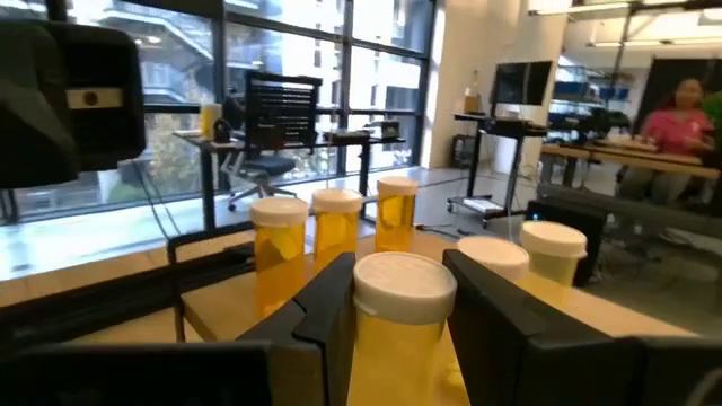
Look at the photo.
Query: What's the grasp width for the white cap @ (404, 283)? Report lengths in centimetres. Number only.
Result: 2.4
